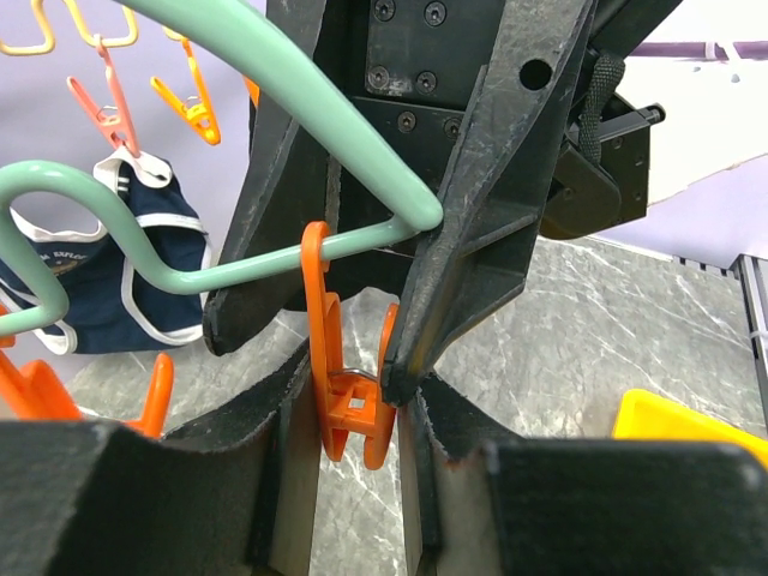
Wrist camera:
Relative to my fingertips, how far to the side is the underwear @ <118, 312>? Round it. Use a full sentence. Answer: In the left-right direction, the underwear @ <118, 312> is displaced from the claw by 23 centimetres to the left.
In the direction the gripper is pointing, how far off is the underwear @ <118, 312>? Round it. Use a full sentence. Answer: Moving straight along its axis, the tool tip reaches the level of the underwear @ <118, 312> after 16 centimetres.
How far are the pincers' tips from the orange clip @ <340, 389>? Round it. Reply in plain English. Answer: Straight-line range from the fingertips to the orange clip @ <340, 389>: 3 centimetres.
